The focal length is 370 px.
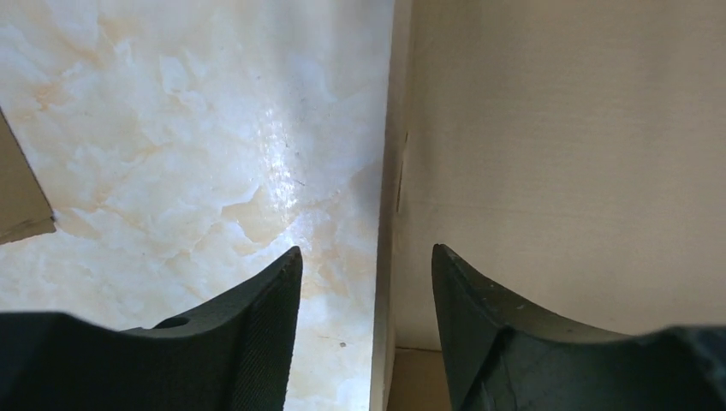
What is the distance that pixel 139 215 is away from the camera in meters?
0.204

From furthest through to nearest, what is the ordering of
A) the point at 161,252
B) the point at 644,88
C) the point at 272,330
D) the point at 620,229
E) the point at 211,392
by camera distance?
the point at 161,252
the point at 620,229
the point at 644,88
the point at 272,330
the point at 211,392

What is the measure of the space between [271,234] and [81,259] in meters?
0.124

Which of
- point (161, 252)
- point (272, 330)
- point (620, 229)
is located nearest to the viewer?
point (272, 330)

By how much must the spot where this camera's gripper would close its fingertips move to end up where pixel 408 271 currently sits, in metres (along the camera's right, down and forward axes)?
(0.021, 0.015, 0.042)

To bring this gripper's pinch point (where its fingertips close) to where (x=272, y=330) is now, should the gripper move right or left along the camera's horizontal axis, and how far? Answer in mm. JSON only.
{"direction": "left", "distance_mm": 27}

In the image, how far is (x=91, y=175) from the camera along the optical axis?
198 millimetres

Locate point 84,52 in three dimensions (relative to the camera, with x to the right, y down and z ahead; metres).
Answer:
(-0.137, -0.073, 0.176)

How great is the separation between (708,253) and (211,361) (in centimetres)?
21.4

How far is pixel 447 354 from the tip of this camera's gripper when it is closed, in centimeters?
4.9

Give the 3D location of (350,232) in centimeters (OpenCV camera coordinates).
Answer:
(-1.0, 1.4, 19.1)

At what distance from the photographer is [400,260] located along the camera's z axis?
19.1 cm

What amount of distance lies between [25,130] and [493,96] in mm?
239

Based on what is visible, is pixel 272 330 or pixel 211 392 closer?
pixel 211 392

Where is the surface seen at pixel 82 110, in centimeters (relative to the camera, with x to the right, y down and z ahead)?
(-14.6, -4.8, 18.6)

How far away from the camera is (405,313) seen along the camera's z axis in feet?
0.652

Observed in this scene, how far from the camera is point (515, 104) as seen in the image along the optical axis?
159 mm

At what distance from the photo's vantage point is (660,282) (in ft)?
0.586

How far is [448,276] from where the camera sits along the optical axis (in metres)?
0.118

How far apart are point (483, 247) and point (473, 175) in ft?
0.123

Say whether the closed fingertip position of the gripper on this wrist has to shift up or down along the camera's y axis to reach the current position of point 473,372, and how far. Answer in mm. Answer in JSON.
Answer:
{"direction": "down", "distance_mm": 22}

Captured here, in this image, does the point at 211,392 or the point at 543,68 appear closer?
the point at 211,392

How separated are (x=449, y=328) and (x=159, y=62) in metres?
0.173

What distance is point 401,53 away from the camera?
0.159 m

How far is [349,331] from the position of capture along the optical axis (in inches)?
8.39

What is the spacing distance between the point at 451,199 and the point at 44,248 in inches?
9.48

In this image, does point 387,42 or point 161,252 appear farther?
point 161,252
